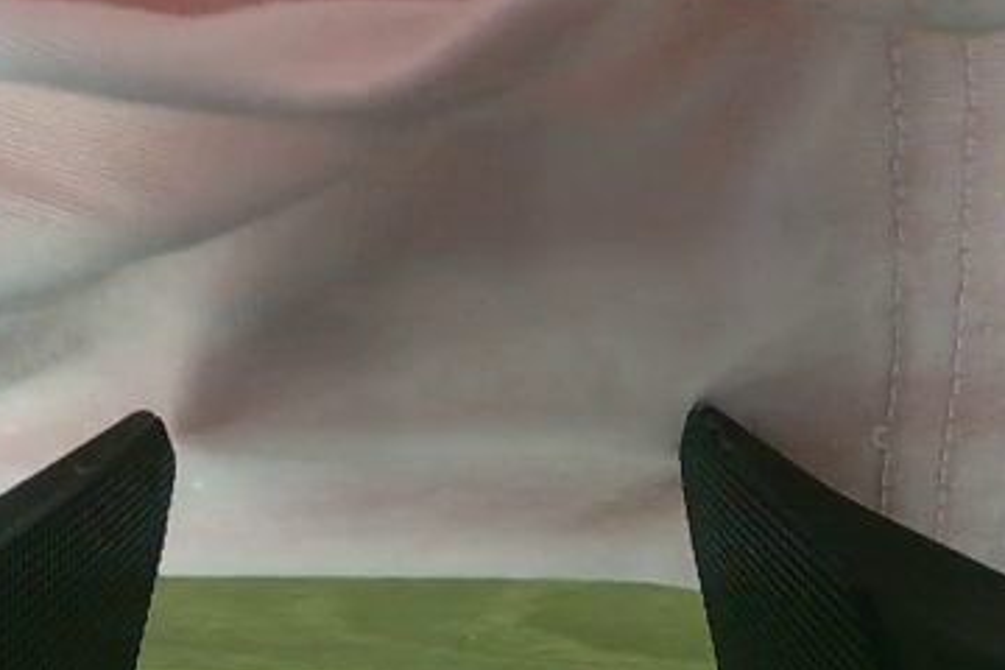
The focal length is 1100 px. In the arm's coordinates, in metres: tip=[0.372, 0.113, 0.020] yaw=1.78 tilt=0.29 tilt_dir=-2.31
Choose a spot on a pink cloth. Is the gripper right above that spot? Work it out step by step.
Pink cloth: at (406, 51)
Where the gripper would land: (426, 414)
Offset right in the image: about 0.000 m
Offset up in the image: about 0.054 m
Image right, in the arm's axes = (cos(yaw), sin(yaw)) = (cos(1.78), sin(1.78)) = (-0.208, 0.978)
Image up, in the arm's axes = (-sin(yaw), cos(yaw)) = (-0.978, -0.208)
Move = offset right * image right + offset up * image up = 0.000 * (-0.208, 0.978) + 0.054 * (-0.978, -0.208) = (-0.053, -0.011) m
New position = tip + move = (0.372, 0.113) + (-0.053, -0.011) = (0.319, 0.102) m
Length of the move = sqrt((-0.053)^2 + (-0.011)^2) = 0.054 m
Lined up (within 0.02 m)? 0.054 >= 0.02, so no
